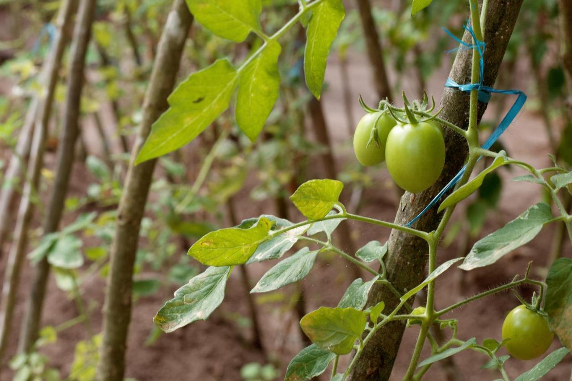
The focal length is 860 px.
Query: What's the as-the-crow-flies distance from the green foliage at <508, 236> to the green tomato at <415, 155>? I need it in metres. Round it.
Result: 0.09 metres.
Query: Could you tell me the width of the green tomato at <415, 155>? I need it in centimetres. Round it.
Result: 5 centimetres.
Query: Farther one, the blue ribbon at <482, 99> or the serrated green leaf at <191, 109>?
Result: The blue ribbon.
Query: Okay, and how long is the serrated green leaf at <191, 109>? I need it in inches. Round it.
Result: 4 inches.
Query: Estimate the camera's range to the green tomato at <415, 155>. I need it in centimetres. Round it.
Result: 67 centimetres.
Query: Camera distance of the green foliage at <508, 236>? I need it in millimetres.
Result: 650 millimetres.
